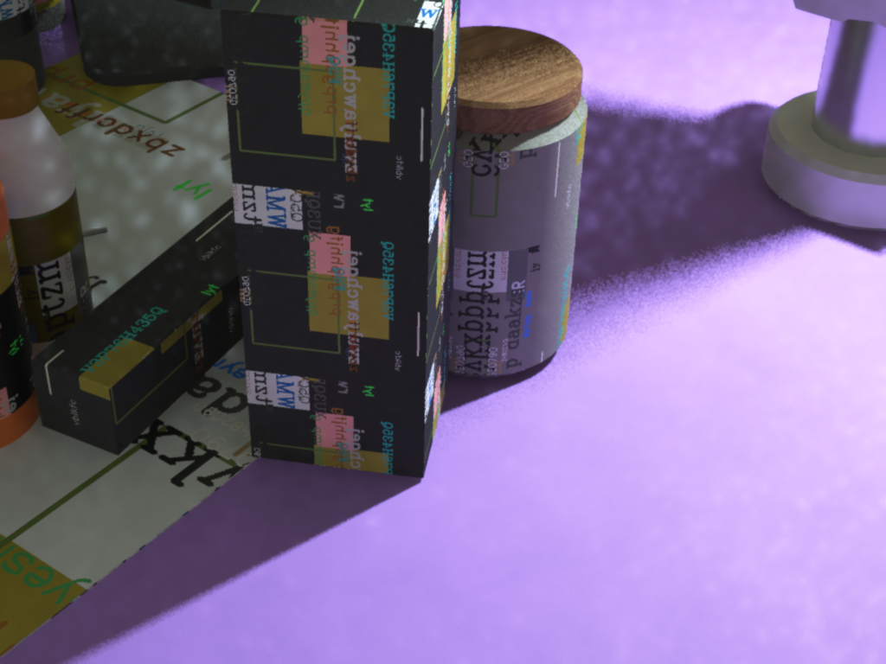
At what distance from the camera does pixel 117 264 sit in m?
0.751

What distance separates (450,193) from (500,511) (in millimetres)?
135

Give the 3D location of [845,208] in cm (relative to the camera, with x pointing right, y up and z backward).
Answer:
(21.9, 6.7, -79.0)

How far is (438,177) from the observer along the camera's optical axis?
22.01 inches

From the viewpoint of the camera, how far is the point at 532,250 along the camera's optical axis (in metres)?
0.640

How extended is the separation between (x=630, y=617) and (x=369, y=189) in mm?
194

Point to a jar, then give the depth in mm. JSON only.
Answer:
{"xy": [514, 199], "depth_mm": 620}

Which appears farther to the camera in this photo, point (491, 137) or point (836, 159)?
point (836, 159)

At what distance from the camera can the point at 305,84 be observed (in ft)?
1.711

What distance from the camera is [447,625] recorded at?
0.560 m

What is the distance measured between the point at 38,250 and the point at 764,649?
352 millimetres

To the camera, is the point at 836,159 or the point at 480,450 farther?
the point at 836,159

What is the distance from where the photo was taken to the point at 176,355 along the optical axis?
0.652m

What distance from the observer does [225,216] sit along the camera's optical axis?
0.720m

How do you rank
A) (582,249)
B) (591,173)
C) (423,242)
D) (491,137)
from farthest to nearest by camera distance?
1. (591,173)
2. (582,249)
3. (491,137)
4. (423,242)

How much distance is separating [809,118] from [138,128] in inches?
15.45

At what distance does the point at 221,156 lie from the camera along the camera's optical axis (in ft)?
2.767

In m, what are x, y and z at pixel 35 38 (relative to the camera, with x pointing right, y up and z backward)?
(-0.249, 0.179, -0.888)
